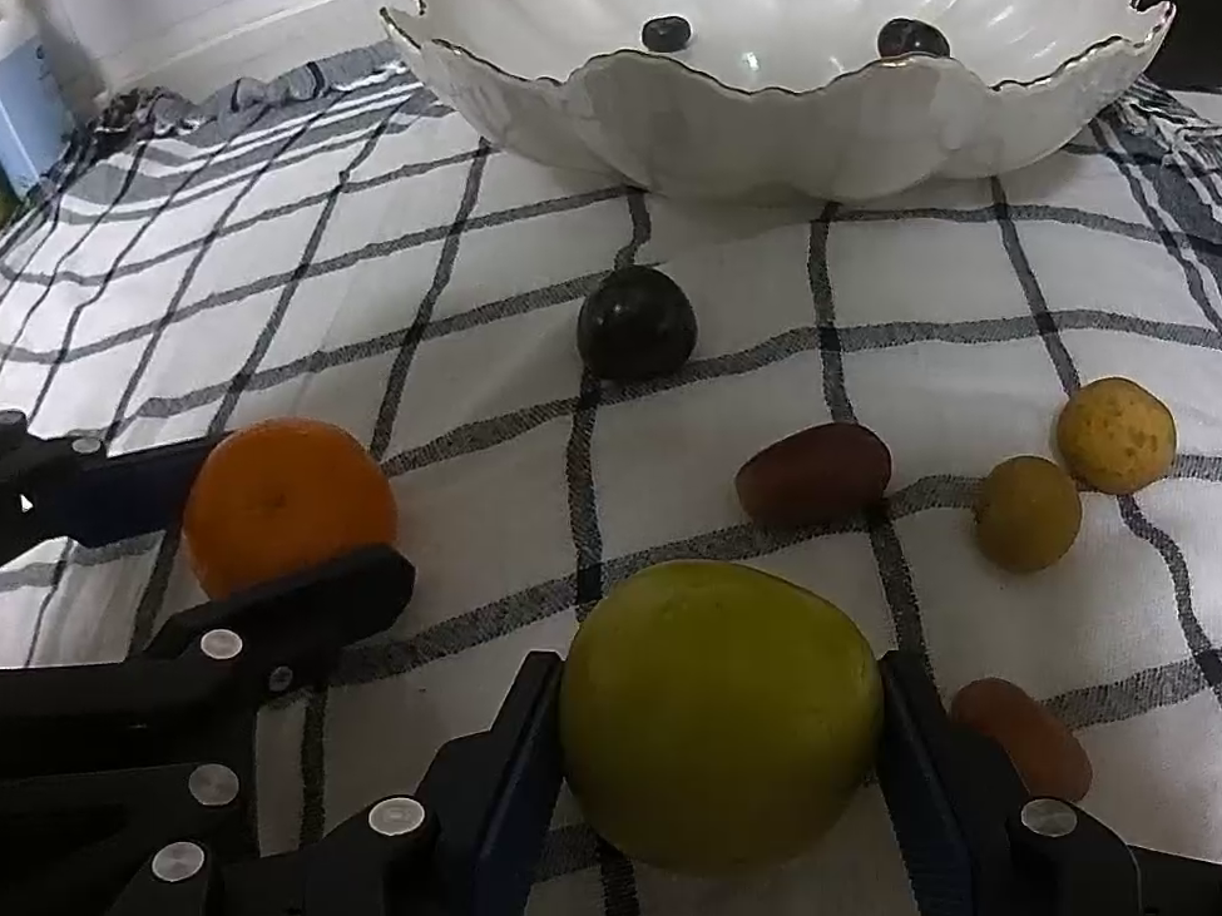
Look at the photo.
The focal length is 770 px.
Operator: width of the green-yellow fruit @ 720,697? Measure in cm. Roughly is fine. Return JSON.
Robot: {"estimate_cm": 4}
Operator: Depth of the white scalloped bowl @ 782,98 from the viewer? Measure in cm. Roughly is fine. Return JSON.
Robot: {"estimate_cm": 16}
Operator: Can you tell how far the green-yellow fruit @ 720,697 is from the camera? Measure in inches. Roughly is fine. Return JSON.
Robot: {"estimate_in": 4}
